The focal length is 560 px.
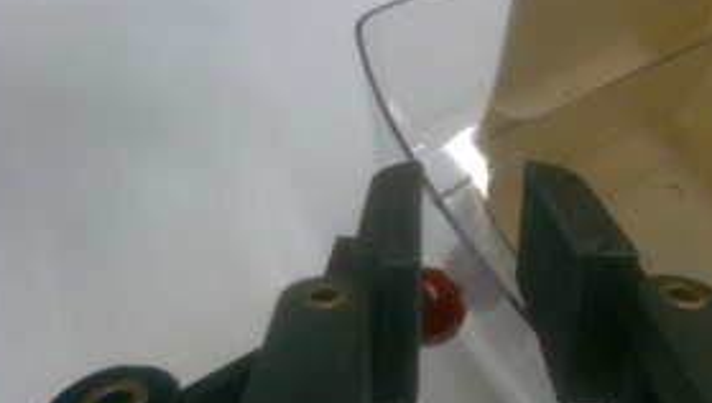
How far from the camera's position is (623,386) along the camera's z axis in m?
0.07

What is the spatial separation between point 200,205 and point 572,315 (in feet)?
0.78

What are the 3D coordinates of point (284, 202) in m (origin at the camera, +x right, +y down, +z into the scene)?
(-0.035, 0.000, 0.289)

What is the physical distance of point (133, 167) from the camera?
30.1 cm

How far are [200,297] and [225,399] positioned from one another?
0.20m

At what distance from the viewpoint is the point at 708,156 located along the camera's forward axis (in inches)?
10.94

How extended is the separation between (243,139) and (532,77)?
176 mm

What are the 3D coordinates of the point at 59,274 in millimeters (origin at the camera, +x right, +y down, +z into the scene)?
(-132, 32, 269)

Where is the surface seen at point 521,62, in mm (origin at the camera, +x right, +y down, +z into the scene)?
(54, -45, 174)

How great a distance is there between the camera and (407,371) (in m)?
0.07

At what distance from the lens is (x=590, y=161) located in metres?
0.27

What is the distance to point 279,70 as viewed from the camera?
339 millimetres

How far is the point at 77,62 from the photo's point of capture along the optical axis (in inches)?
13.41

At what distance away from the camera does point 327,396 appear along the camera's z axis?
2.13 inches

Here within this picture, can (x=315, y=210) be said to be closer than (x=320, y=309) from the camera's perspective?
No

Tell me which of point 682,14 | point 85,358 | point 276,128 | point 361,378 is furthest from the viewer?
point 276,128

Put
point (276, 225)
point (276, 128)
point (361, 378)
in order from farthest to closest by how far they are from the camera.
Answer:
1. point (276, 128)
2. point (276, 225)
3. point (361, 378)

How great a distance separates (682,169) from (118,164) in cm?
29.7

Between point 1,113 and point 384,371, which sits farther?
point 1,113

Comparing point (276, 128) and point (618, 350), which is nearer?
point (618, 350)

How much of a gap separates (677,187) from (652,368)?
0.25 m

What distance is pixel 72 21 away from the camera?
1.181 ft

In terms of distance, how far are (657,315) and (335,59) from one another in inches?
11.93
